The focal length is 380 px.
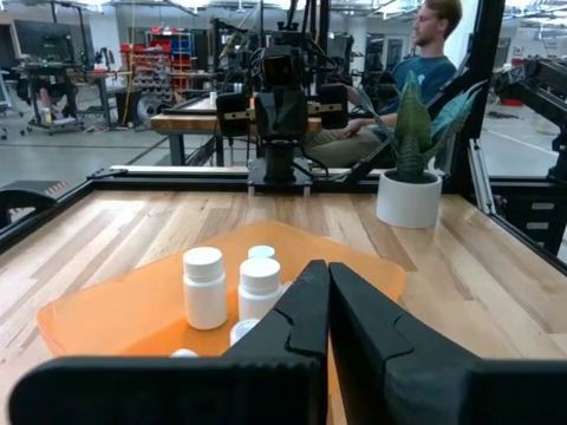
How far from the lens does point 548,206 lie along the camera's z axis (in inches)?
28.87

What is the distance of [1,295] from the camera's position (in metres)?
0.43

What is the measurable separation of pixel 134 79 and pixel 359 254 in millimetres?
4615

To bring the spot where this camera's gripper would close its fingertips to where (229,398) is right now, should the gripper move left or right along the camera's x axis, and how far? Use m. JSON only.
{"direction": "left", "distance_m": 0.019}

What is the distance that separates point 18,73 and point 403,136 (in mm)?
5408

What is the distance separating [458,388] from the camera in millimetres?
37

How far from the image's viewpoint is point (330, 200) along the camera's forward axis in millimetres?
728

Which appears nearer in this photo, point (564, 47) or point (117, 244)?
point (117, 244)

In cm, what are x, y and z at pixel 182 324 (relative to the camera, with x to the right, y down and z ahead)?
(-10.1, 11.3, 38.7)

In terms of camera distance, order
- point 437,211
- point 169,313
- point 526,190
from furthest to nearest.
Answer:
point 526,190, point 437,211, point 169,313

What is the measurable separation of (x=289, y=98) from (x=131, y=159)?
362.3 centimetres

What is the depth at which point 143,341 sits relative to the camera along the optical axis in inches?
14.32

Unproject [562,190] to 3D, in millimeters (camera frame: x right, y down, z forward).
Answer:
(548, -43, 724)

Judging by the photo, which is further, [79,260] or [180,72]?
[180,72]

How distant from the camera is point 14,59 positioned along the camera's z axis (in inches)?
180.15

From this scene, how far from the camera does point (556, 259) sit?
506 millimetres

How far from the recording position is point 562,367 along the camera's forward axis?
3.5cm

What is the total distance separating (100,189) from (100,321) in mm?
515

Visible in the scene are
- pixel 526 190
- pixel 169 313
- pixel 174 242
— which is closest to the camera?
pixel 169 313

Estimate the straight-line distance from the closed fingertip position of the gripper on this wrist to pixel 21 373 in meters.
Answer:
0.34

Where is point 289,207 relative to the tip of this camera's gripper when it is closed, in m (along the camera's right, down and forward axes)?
(-0.001, -0.030, 0.585)

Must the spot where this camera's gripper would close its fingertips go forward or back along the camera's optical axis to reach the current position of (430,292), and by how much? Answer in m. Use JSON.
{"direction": "forward", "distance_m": 0.331}

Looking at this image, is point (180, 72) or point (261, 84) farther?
point (180, 72)

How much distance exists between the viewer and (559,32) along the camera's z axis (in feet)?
12.53

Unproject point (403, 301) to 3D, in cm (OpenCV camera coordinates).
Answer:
(13.5, 10.0, 42.3)

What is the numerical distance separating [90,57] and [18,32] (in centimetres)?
76.6

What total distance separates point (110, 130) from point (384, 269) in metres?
5.45
